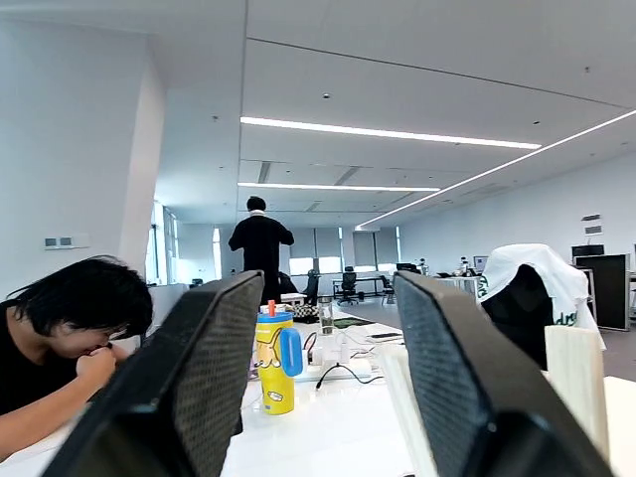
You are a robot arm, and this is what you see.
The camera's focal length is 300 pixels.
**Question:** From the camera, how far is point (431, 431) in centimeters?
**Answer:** Point (431, 431) lies at roughly 7.1 centimeters from the camera.

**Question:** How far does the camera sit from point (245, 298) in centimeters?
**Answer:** In camera coordinates, point (245, 298) has a depth of 8.6 centimeters.

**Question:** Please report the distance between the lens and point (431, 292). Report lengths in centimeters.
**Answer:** From where the picture was taken, point (431, 292) is about 7.5 centimeters away.

